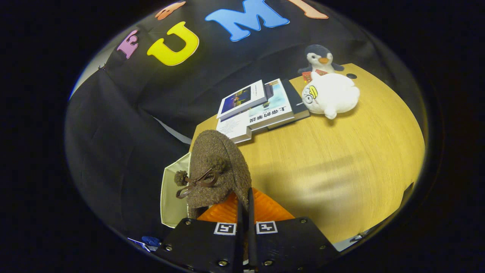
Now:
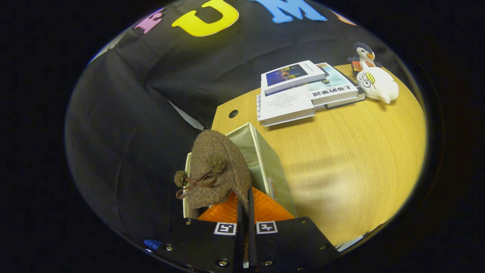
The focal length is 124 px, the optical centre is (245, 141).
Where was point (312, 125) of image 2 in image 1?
[251, 146]
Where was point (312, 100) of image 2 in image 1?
[248, 126]
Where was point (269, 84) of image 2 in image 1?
[222, 111]
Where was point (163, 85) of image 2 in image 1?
[152, 107]
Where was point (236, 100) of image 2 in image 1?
[208, 120]
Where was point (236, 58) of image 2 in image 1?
[204, 83]
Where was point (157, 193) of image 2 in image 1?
[152, 197]
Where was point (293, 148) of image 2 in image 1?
hidden
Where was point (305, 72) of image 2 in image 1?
[250, 97]
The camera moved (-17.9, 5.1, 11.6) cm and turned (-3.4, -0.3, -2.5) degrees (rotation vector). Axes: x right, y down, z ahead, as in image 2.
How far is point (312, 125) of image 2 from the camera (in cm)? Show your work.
Match in image 1: (251, 146)
Lens distortion: too large to triangulate
Depth by eye ≈ 33.6 cm
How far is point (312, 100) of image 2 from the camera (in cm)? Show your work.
Match in image 1: (248, 126)
Lens distortion: too large to triangulate
Depth by eye ≈ 30.4 cm
